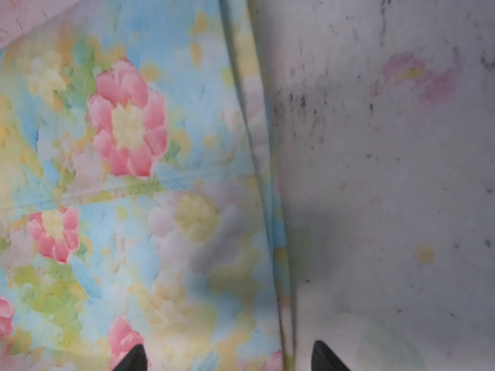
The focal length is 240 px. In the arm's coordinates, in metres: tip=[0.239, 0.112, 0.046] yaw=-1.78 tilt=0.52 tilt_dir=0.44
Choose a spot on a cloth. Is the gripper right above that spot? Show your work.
Cloth: at (83, 215)
Where the gripper would land: (241, 319)
Error right in the image ≈ -0.089 m
Error up in the image ≈ 0.051 m
Image right, in the arm's axes = (cos(yaw), sin(yaw)) = (cos(-1.78), sin(-1.78)) = (-0.208, -0.978)
Image up, in the arm's axes = (-sin(yaw), cos(yaw)) = (0.978, -0.208)
Move = error right × image right + error up × image up = -0.089 × (-0.208, -0.978) + 0.051 × (0.978, -0.208) = (0.068, 0.076) m
Target = tip + move = (0.239, 0.112) + (0.068, 0.076) = (0.307, 0.188) m
Distance to move = √(0.068² + 0.076²) = 0.102 m
Lined up (within 0.02 m)? 0.102 ≥ 0.02, so no
